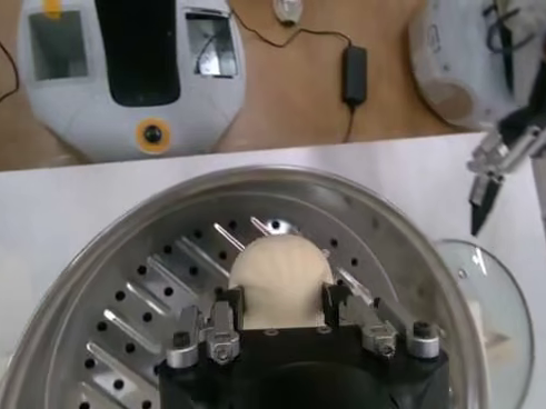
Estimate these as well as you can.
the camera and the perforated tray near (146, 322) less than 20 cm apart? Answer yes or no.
no
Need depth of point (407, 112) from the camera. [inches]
about 59.0 in
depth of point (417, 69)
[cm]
about 150.2 cm
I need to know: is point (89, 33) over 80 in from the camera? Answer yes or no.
no
